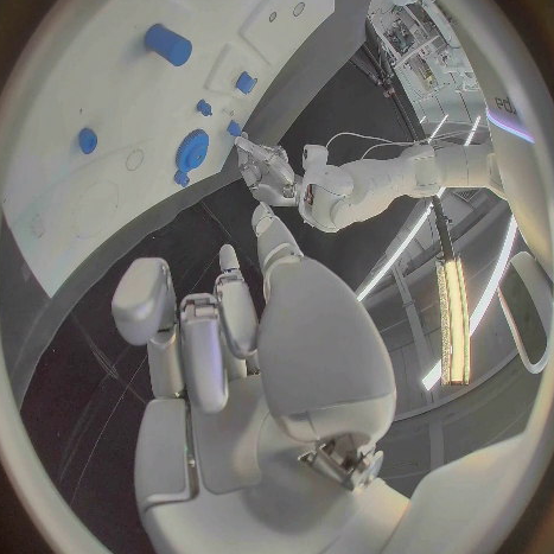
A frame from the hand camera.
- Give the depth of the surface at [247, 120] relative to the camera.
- It's 28.1 cm away.
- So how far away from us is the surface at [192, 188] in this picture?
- About 30.3 cm.
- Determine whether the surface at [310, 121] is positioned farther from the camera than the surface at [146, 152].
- yep
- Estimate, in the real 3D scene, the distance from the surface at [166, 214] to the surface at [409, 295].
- My estimate is 288.5 cm.
